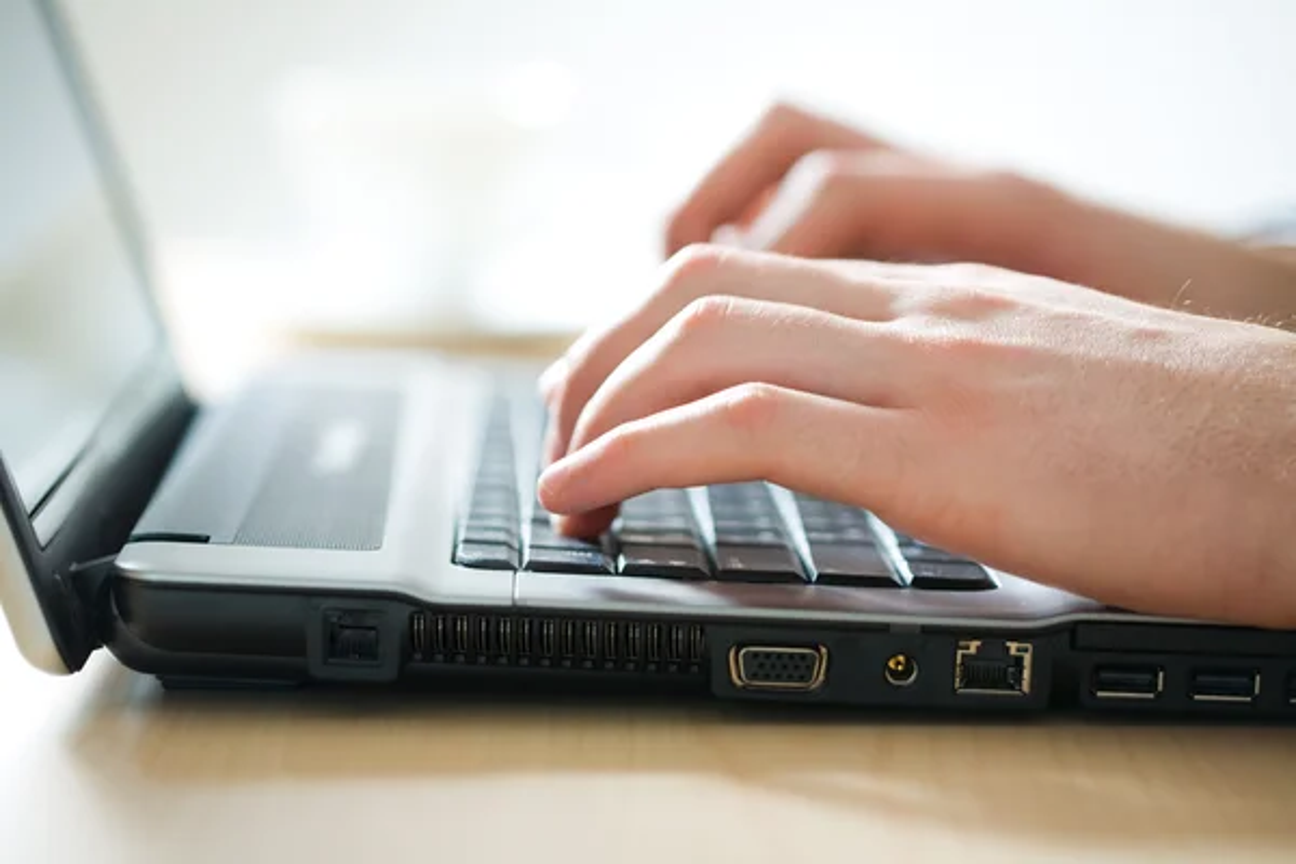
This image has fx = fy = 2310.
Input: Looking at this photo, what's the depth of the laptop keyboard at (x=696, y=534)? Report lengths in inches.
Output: That's 18.2 in.
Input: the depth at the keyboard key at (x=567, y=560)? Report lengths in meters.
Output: The keyboard key at (x=567, y=560) sits about 0.441 m away.
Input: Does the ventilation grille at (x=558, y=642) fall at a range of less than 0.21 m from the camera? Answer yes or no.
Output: No.
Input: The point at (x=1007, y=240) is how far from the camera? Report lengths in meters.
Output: It's 0.565 m away.
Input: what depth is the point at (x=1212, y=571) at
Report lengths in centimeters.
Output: Estimated at 42.4 cm.
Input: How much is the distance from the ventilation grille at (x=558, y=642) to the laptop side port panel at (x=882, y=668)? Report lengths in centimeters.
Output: It comes to 6.0 cm.
